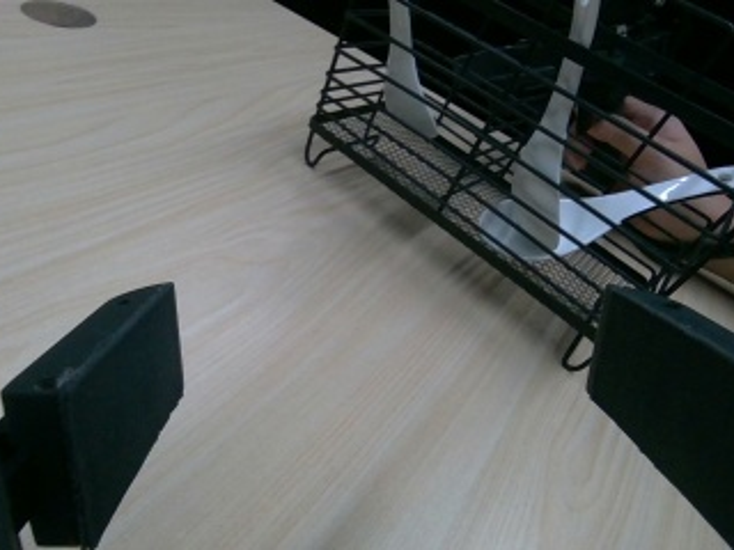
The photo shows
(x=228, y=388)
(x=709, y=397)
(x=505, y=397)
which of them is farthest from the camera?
(x=505, y=397)

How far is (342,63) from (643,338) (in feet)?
1.449

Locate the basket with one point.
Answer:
(430,198)

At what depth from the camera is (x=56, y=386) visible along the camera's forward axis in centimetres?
5.9

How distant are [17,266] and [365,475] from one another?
15.8 centimetres

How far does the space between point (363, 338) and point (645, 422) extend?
0.488ft

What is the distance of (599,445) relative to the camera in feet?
0.743

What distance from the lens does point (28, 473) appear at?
0.194ft

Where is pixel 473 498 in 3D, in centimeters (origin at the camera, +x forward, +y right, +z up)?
(18.6, 3.9, -8.3)

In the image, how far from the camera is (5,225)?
202mm

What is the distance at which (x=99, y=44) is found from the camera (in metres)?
0.343

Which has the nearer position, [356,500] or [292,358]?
[356,500]

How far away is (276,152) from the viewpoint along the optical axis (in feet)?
1.033

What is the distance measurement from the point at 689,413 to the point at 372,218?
0.231 m

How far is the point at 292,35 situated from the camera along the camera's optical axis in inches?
18.90

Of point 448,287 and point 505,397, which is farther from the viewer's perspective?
point 448,287

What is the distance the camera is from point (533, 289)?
0.245 m

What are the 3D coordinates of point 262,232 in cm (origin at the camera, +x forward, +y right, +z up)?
(25.5, -5.4, 2.2)
